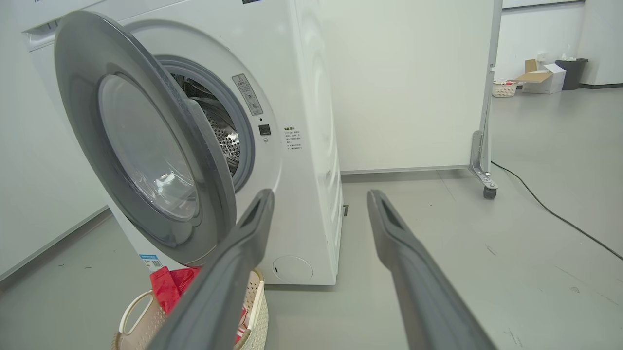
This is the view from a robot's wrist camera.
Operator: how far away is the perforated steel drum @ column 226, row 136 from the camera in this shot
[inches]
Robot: 21.7 in or so.
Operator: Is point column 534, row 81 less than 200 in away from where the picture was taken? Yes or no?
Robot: yes
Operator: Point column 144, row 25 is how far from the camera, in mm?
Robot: About 406 mm.
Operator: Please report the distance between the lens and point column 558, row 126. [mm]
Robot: Roughly 1551 mm from the viewpoint.
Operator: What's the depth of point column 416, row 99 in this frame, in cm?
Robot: 100.8 cm from the camera.
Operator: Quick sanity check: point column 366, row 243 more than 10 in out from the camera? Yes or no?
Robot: yes
